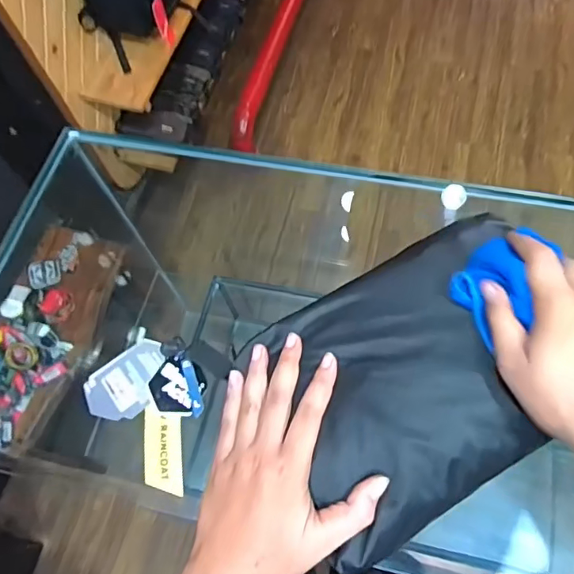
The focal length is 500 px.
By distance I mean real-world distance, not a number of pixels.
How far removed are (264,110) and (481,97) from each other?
3.264 ft

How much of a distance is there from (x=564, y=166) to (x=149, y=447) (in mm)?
2131

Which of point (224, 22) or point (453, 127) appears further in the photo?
point (453, 127)

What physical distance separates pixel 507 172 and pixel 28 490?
7.356 feet

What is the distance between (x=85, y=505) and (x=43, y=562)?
0.210 metres

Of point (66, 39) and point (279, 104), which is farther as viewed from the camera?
point (279, 104)

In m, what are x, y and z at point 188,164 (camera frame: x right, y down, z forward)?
(-0.408, -0.511, 2.127)

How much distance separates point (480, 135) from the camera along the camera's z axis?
2.181 meters

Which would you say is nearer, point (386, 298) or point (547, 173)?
point (386, 298)

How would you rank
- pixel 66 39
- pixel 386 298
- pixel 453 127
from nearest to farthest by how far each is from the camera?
pixel 386 298 < pixel 66 39 < pixel 453 127

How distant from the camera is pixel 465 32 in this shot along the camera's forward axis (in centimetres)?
249.2

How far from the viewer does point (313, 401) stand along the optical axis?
1.327ft

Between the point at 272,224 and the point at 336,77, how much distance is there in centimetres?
83.2

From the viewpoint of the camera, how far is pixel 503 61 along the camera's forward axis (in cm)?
238.3

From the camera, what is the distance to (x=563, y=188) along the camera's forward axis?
2016mm

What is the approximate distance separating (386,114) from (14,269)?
1660mm

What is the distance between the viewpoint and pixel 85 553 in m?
1.643

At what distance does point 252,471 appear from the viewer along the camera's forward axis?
1.309 feet

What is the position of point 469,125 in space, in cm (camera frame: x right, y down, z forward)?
(81.3, -71.8, 222.3)

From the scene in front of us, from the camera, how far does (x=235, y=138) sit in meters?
2.106

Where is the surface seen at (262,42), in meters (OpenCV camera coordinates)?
(-0.112, -1.136, 2.368)

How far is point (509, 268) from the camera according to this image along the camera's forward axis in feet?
1.273

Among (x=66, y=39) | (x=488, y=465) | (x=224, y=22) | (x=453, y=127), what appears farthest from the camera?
(x=453, y=127)
